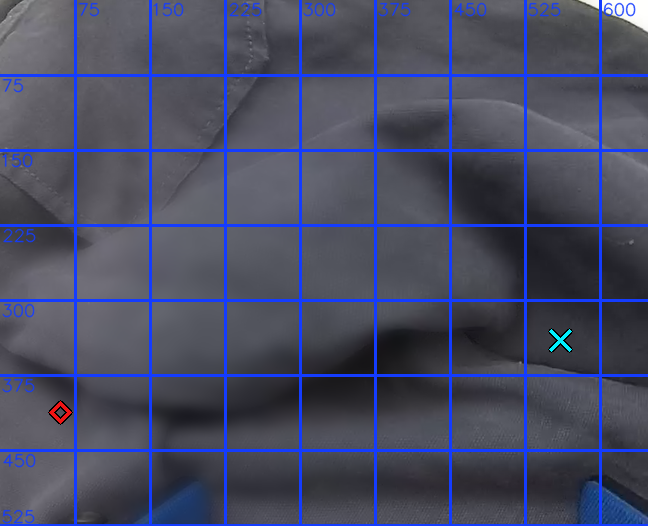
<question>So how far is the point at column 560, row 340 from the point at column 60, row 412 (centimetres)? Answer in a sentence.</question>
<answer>The point at column 560, row 340 and the point at column 60, row 412 are 15.2 centimeters apart.</answer>
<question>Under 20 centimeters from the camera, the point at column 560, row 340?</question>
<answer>Yes.</answer>
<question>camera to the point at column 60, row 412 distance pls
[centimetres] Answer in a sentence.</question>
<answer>From where the picture was taken, the point at column 60, row 412 is about 15.9 centimeters away.</answer>
